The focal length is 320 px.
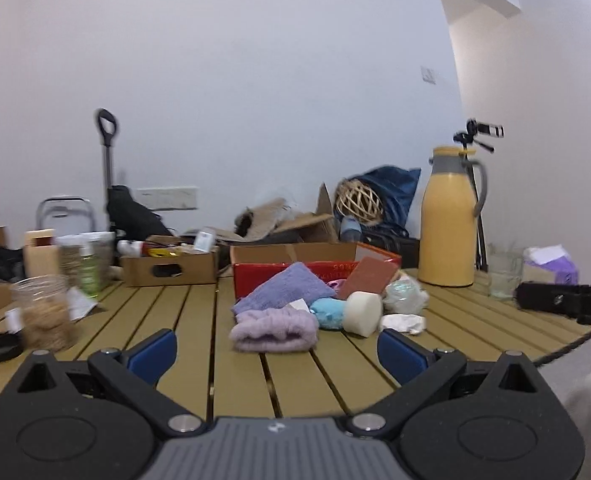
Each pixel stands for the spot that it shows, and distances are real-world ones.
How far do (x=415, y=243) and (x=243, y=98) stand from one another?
2.970 ft

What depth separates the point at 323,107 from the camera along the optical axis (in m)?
1.317

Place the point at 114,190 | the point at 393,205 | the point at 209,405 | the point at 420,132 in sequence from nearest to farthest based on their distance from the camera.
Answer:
1. the point at 209,405
2. the point at 114,190
3. the point at 393,205
4. the point at 420,132

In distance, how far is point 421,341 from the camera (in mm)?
384

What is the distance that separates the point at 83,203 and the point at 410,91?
1.634m

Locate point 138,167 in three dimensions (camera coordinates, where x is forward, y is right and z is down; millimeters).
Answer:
(1168, -647, -310)

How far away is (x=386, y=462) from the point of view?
4.6cm

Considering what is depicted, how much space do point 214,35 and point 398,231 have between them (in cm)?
117.1

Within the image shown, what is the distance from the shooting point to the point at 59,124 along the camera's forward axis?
3.417 feet

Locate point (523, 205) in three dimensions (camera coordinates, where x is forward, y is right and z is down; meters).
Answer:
(2.005, 1.816, -0.298)

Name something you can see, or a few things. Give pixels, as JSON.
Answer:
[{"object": "red box", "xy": [315, 266]}]

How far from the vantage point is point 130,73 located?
1102 millimetres

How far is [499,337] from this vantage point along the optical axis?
0.366 m

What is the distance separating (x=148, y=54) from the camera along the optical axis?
110.9 cm

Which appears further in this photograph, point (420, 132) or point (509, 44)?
point (509, 44)

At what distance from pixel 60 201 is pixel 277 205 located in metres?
0.960

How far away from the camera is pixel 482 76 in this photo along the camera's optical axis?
2257mm

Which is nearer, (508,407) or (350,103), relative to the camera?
(508,407)
